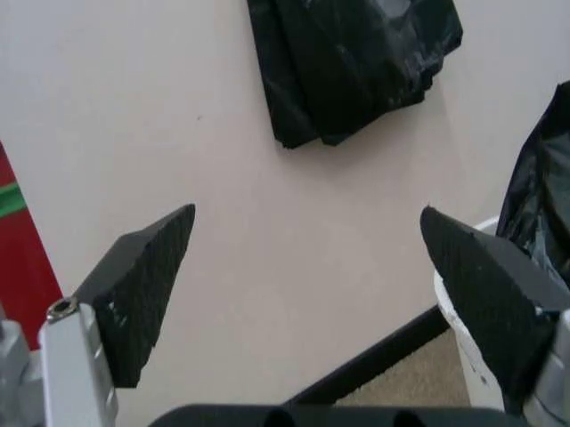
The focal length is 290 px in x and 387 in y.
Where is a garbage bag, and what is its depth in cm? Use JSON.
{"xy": [343, 62], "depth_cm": 46.7}
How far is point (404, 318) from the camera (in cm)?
63.2
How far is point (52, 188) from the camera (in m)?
0.441
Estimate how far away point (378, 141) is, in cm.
57.1
